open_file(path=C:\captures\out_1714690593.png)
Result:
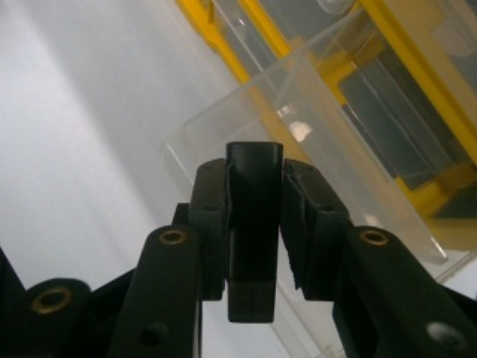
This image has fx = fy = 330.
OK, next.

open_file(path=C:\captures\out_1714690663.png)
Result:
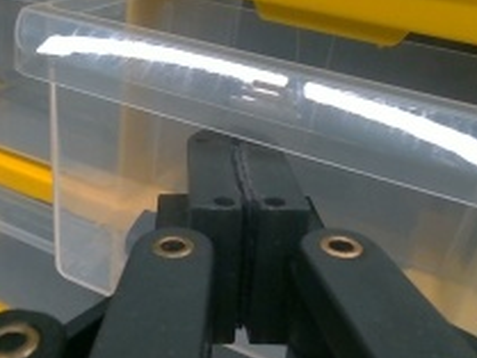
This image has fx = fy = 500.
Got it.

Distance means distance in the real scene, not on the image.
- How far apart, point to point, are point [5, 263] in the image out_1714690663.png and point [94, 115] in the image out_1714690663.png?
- I get 0.150 m.
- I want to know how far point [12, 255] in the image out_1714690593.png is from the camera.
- About 0.305 m.
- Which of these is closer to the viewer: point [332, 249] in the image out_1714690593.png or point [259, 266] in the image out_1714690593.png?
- Closer: point [332, 249] in the image out_1714690593.png
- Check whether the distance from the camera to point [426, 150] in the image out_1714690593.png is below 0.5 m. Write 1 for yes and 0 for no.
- 1
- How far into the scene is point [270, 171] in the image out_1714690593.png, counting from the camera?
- 0.102 m, roughly.
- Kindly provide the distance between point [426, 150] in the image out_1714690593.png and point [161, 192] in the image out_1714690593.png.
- It's about 0.233 m.
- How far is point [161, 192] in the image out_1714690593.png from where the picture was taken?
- Approximately 0.326 m.
